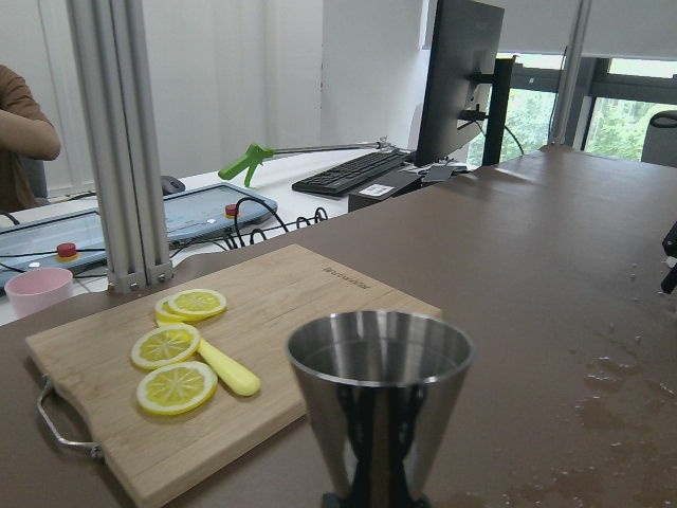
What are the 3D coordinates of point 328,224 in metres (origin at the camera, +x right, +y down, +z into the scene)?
(-0.017, -0.051, 0.785)

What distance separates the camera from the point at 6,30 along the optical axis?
1.93 metres

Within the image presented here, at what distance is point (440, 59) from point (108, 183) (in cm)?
67.7

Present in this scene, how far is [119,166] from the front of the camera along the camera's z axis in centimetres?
50.6

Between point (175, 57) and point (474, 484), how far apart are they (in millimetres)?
2651

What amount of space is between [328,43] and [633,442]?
232.3 centimetres

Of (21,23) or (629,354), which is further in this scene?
(21,23)

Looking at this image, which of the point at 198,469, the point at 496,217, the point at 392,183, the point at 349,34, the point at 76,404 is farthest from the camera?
the point at 349,34

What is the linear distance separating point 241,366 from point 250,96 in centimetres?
245.1

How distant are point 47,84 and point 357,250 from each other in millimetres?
2033

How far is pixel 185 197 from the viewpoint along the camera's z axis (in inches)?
43.83

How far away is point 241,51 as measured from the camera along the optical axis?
255.8 cm

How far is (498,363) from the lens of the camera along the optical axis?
1.532 ft

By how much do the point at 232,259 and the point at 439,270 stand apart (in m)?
0.27

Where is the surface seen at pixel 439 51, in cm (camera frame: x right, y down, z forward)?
(18.7, -38.4, 91.8)

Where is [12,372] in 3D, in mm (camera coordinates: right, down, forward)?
(-287, 101, 430)

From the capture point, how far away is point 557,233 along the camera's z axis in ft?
2.56

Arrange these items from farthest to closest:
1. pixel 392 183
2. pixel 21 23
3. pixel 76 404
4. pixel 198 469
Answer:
pixel 21 23 > pixel 392 183 > pixel 76 404 > pixel 198 469

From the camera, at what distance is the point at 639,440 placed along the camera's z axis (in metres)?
0.38

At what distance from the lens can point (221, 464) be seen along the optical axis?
343 millimetres

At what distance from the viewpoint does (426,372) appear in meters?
0.14

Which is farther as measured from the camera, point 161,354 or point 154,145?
point 154,145

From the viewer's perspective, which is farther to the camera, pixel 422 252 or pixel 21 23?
pixel 21 23
